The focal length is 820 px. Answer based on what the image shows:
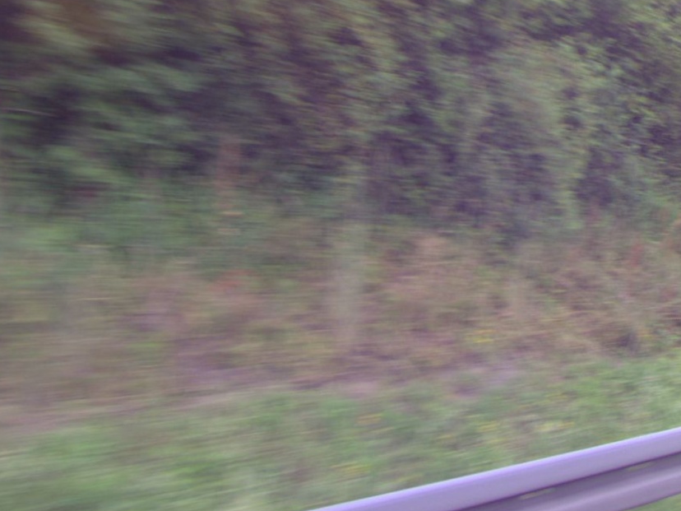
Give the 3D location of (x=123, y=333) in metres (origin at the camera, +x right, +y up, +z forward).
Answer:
(-1.46, -0.52, 6.03)

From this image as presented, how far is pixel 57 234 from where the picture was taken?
5.94m

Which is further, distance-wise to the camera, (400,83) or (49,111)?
(400,83)

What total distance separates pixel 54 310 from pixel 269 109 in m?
3.21

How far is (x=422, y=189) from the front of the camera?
8.55 metres

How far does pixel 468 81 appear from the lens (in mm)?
9228

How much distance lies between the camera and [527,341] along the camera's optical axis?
7273 mm

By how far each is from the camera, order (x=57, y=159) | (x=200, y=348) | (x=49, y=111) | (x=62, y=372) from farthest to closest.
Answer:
(x=49, y=111) → (x=57, y=159) → (x=200, y=348) → (x=62, y=372)

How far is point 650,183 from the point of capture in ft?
37.0

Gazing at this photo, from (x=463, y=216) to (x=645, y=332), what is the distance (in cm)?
237

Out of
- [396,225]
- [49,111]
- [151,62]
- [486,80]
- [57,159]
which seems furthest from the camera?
[486,80]

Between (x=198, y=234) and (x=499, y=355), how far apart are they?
272cm

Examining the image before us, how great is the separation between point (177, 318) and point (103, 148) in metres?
1.75

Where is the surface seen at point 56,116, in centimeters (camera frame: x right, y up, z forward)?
(-244, 118, 777)

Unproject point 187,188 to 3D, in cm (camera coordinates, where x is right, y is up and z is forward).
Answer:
(-131, 57, 757)

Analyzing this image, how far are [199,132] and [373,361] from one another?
261 cm

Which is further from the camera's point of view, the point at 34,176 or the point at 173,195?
the point at 173,195

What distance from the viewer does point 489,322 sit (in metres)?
7.25

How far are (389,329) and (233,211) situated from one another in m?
1.66

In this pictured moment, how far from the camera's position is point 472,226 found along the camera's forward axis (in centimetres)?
912

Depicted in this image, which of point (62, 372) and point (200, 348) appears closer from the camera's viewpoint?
point (62, 372)

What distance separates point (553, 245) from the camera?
9333mm

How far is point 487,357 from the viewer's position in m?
6.93
